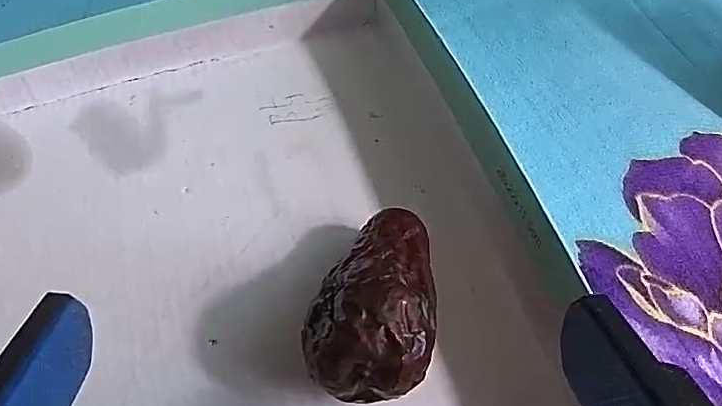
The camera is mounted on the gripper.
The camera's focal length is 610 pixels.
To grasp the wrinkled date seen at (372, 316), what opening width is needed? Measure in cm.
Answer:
2.9
